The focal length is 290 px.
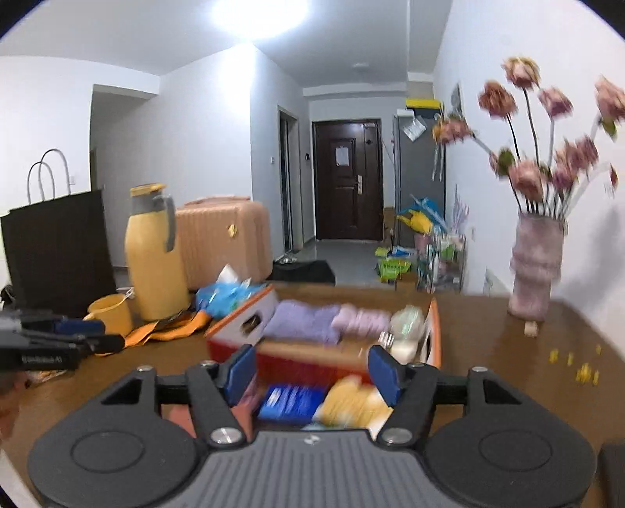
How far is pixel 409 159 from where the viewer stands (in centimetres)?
274.0

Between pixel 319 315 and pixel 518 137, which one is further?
pixel 518 137

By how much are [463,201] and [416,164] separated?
984mm

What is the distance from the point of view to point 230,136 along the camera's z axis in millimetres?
2670

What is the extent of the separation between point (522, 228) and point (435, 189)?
2.552m

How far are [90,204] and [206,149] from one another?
269.4 centimetres

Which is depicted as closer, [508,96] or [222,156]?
[508,96]

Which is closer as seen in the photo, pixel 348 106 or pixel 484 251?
pixel 484 251

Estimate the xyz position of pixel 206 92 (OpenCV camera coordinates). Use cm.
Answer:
(-119.6, -210.6, 257.0)

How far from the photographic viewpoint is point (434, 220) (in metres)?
2.489

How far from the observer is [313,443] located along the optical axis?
0.053 m

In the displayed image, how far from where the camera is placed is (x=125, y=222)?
339.9 cm

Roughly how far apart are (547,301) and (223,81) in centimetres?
333.8

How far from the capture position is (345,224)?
484.4 centimetres

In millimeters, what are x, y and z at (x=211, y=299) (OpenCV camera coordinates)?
(-224, 37, 608)

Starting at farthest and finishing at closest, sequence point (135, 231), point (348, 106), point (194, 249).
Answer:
point (348, 106)
point (194, 249)
point (135, 231)

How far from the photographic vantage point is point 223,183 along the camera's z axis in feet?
9.357

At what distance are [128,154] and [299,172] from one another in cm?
252.4

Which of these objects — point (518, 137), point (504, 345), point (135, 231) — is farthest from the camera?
point (518, 137)

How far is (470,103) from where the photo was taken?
58.36 inches

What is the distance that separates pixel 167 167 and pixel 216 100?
3.271 ft

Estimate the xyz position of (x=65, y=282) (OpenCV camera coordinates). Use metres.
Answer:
(-0.525, 0.001, 0.449)

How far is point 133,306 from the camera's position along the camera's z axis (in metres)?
0.687
